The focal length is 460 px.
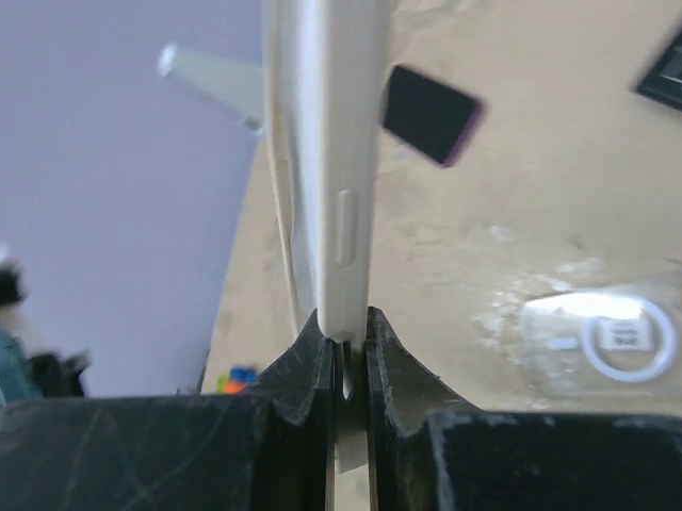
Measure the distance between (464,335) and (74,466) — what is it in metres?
0.396

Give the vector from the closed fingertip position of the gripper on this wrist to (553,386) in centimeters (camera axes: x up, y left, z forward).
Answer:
(-6.9, -15.4, 18.6)

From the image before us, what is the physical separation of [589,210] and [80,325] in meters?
0.723

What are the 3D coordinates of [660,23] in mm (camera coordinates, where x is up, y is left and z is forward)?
(167, -230, 324)

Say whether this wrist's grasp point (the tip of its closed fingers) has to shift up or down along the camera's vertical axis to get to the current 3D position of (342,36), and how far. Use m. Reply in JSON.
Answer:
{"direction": "up", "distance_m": 0.063}

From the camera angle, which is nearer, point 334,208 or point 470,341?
point 334,208

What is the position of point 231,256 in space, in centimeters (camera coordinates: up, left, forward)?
(-0.1, 17.9, 76.7)

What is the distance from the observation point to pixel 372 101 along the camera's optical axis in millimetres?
80

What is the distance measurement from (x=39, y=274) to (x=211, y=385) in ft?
0.995

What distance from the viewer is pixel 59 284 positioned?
2.309 ft

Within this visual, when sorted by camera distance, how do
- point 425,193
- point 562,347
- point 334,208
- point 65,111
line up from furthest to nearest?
point 65,111
point 425,193
point 562,347
point 334,208

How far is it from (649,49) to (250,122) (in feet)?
1.508

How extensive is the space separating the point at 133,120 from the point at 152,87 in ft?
0.197

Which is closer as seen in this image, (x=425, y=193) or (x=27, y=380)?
(x=27, y=380)

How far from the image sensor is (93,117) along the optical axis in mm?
694

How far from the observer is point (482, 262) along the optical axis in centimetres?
40.3

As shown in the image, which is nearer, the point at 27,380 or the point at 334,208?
the point at 334,208

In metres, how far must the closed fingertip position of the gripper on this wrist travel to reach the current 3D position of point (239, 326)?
0.589

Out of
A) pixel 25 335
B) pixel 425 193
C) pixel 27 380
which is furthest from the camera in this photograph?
pixel 425 193

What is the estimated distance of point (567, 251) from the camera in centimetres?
34.6

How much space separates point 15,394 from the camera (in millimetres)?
230

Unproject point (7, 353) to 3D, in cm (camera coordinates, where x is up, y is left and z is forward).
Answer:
(-4.9, 16.5, 23.1)

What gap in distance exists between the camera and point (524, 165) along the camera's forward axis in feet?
1.272

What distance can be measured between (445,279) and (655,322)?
0.176m

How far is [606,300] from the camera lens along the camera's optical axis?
0.315 meters

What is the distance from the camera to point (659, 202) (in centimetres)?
30.4

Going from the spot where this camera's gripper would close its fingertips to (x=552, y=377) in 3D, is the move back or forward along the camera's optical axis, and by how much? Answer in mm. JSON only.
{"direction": "forward", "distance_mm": 188}
